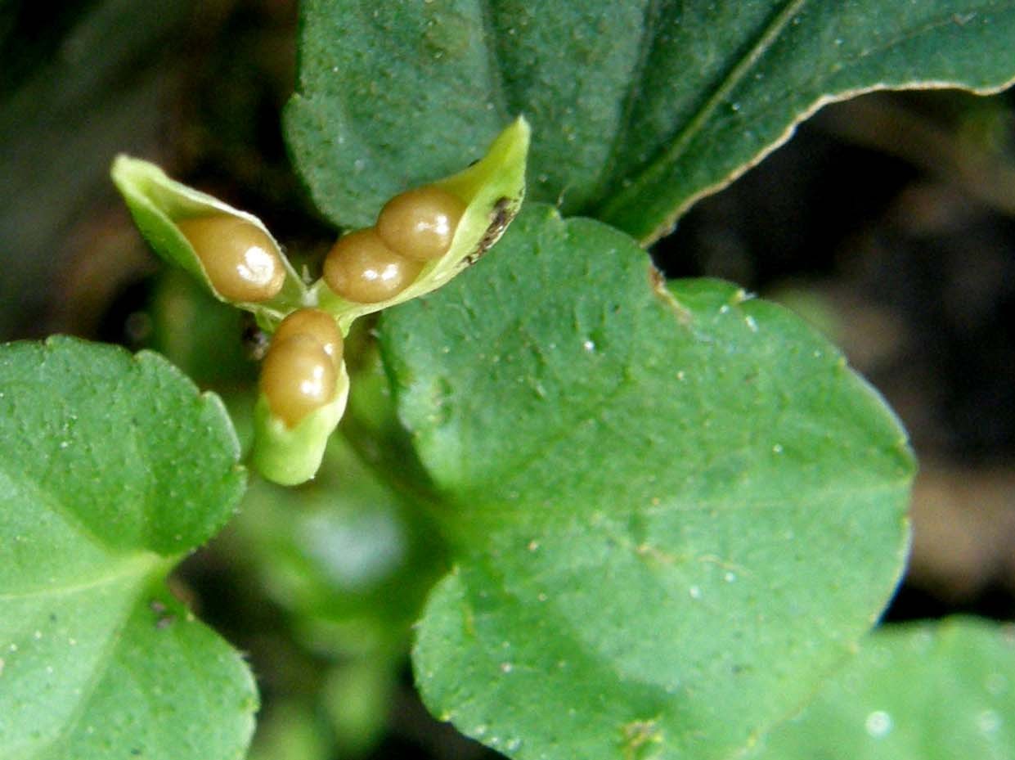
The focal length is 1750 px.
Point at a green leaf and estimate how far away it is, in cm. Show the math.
Location: (636, 501)
Endpoints: (502, 241), (758, 733)
Size in pixels = √((758 − 502)² + (733 − 241)²) = 555 px
True size ≈ 1.5 cm
Depth = focal length × true size / size in pixels = 1750 × 1.5 / 555 = 4.7 cm
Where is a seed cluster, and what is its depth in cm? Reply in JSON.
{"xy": [394, 245], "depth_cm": 3.9}
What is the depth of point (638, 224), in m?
0.050
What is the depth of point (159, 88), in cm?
5.9
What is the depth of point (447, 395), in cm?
4.7
